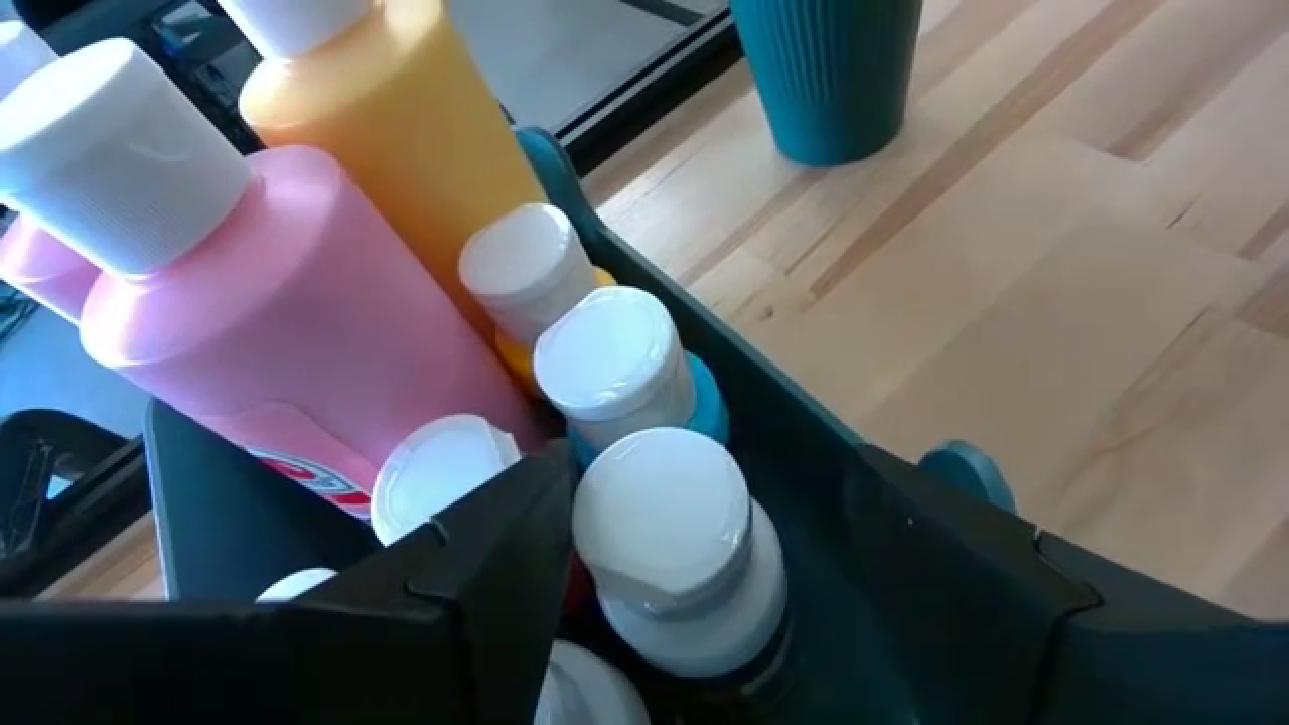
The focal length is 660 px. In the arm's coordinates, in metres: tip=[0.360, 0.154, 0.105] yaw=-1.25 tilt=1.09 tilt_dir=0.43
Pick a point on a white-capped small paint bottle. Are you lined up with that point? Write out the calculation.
White-capped small paint bottle: pixel (675, 544)
Spot straight below the gripper: (708, 481)
Offset right in the picture ≈ -0.004 m
Offset up in the picture ≈ -0.015 m
Picture right, in the arm's axes = (cos(yaw), sin(yaw)) = (cos(-1.25), sin(-1.25)) = (0.315, -0.949)
Picture up, in the arm's axes = (-sin(yaw), cos(yaw)) = (0.949, 0.315)
Move = offset right × picture right + offset up × picture up = -0.004 × (0.315, -0.949) + (-0.015) × (0.949, 0.315) = (-0.015, -0.001) m
New position = tip + move = (0.360, 0.154) + (-0.015, -0.001) = (0.345, 0.153) m
Distance to move = √((-0.015)² + (-0.001)²) = 0.015 m
Lined up (within 0.02 m)? 0.015 < 0.02, so yes
